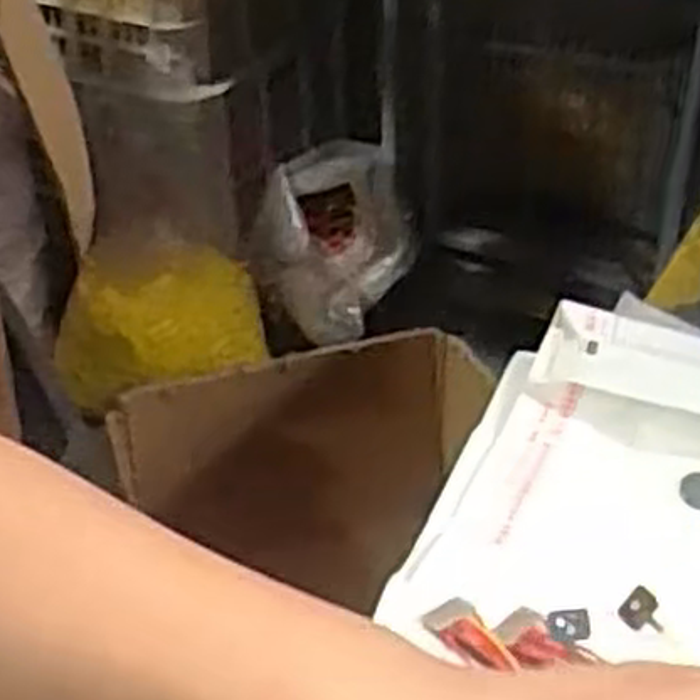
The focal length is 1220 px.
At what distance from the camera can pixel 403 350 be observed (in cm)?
134.1

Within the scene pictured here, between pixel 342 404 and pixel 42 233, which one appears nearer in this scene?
pixel 342 404

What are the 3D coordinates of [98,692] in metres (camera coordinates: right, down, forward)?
(-0.060, 0.082, 0.287)

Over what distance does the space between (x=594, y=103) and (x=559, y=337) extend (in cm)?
144.9

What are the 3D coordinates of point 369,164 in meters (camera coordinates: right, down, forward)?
(0.025, -0.260, 1.712)

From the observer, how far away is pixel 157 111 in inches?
65.48

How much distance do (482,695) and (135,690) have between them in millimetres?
83

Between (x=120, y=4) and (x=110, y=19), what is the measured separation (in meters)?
0.028

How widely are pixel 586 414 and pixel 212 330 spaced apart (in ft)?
3.528

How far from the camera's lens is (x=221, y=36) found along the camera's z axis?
5.178 ft

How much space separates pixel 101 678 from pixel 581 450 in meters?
0.274

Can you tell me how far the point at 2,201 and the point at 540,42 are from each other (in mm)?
827

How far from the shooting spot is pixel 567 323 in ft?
1.684

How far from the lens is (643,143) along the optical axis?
1885mm

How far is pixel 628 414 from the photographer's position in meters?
0.506

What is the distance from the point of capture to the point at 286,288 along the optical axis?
168.5 centimetres

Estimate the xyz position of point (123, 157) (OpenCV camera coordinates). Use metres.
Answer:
(-0.341, -0.289, 1.816)

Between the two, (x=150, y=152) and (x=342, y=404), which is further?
(x=150, y=152)

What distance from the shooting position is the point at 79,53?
5.345ft

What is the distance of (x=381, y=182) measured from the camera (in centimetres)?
173.0
